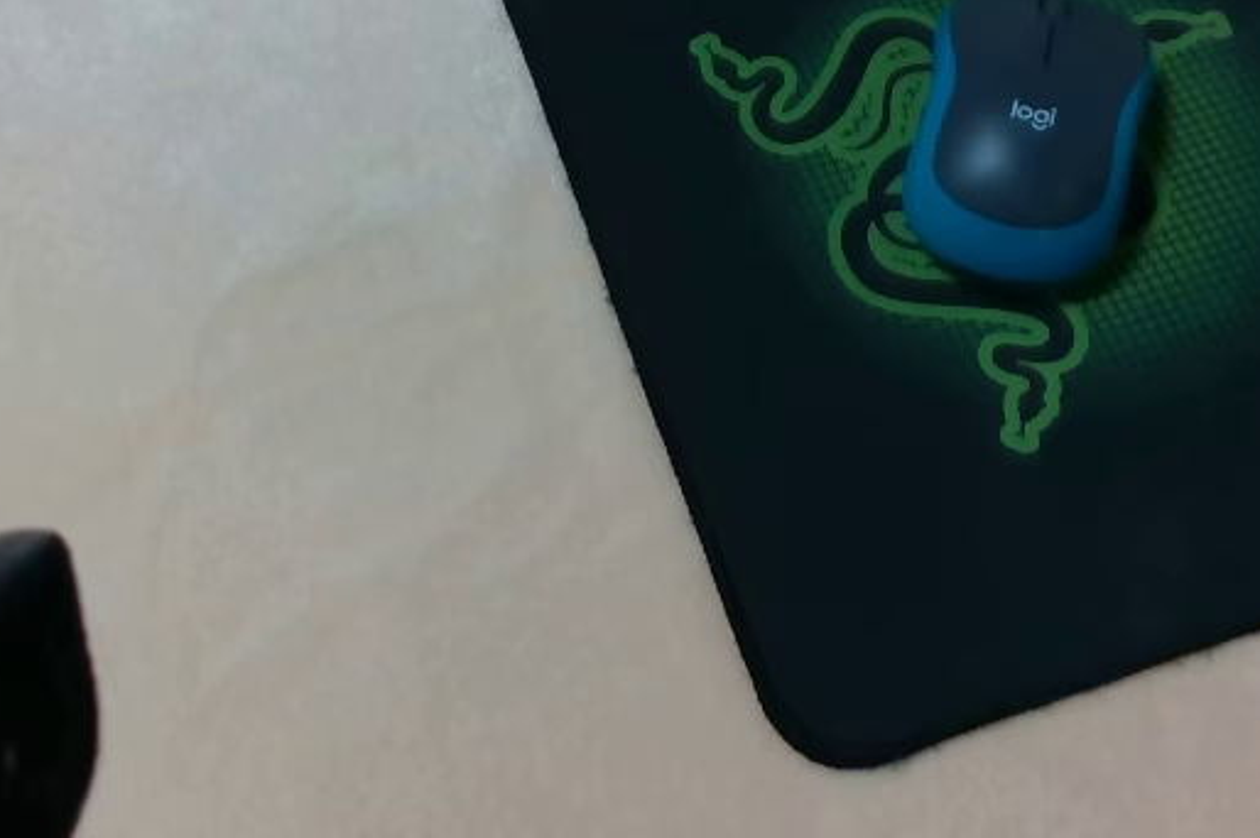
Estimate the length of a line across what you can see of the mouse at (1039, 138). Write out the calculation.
Physical span ≈ 5.2 cm
Opposite edges: (925, 114), (1131, 159)
Span in pixels = sqrt((1131 - 925)^2 + (159 - 114)^2) = 211 px
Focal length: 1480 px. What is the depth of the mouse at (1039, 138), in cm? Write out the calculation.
Depth = focal length * physical span / span in pixels = 1480 * 5.2 / 211 = 36.5 cm
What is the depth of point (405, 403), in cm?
37.7
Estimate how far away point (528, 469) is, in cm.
36.7
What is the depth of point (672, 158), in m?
0.410
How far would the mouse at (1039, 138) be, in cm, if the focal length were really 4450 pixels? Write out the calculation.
Depth = focal length * physical span / span in pixels = 4450 * 5.2 / 211 = 109.7 cm
